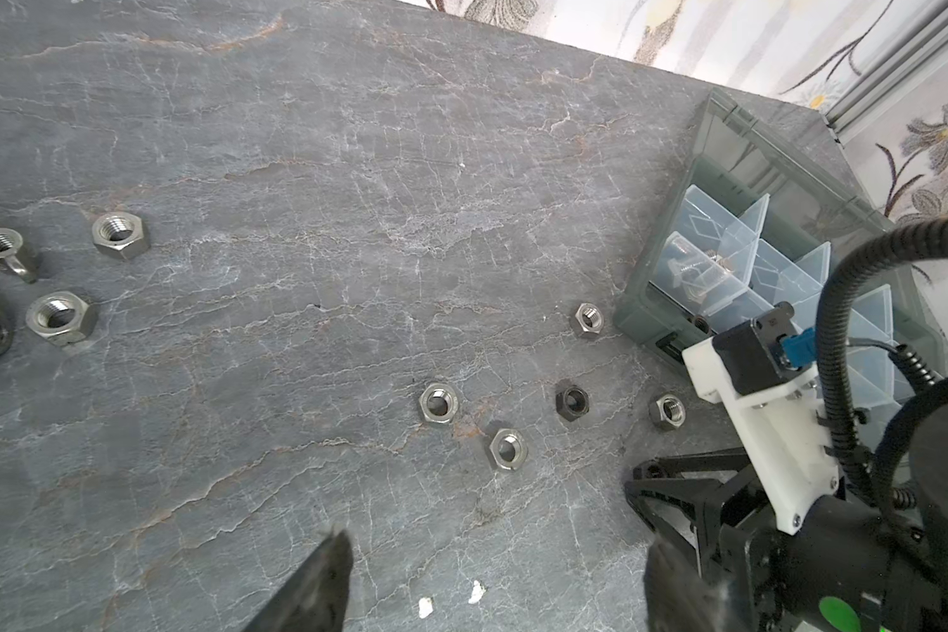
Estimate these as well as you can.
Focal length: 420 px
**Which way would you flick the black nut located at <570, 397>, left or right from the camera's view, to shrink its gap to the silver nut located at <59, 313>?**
left

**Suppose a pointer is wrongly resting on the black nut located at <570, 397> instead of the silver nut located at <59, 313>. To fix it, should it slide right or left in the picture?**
left

